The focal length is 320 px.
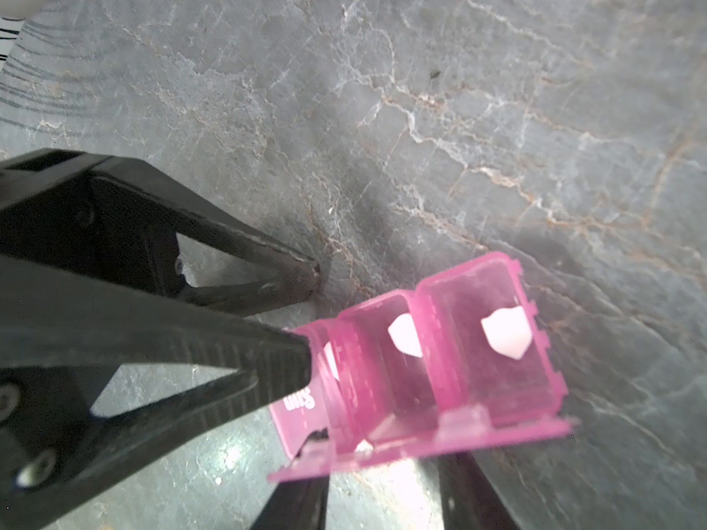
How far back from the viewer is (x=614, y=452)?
8.1 centimetres

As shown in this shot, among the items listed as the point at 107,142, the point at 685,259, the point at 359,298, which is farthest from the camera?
the point at 107,142

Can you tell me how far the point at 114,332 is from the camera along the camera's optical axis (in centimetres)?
7.1

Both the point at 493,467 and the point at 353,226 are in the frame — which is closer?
the point at 493,467

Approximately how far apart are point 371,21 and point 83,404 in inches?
6.13

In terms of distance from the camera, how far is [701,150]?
0.250 ft

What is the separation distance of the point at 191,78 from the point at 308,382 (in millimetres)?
176

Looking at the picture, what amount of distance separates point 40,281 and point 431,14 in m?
0.138

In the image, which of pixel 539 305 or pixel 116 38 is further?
pixel 116 38

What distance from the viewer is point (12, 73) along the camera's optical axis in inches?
12.65

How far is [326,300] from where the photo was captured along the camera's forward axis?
0.433 ft

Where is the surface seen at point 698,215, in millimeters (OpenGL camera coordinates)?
(91, 12, -76)

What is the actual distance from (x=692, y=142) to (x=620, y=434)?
0.076 metres

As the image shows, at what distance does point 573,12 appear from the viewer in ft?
0.307

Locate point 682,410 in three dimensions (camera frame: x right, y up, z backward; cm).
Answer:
(8.5, -3.5, -7.5)

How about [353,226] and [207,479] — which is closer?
[353,226]

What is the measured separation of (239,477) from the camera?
5.83 inches

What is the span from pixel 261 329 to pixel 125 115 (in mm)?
207

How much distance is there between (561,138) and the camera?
0.093 m

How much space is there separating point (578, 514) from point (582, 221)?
77 mm

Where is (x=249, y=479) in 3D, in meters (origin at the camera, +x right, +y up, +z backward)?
(-0.044, -0.087, -0.145)

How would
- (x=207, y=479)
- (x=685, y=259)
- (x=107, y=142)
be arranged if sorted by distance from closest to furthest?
(x=685, y=259) < (x=207, y=479) < (x=107, y=142)

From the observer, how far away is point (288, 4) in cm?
15.5
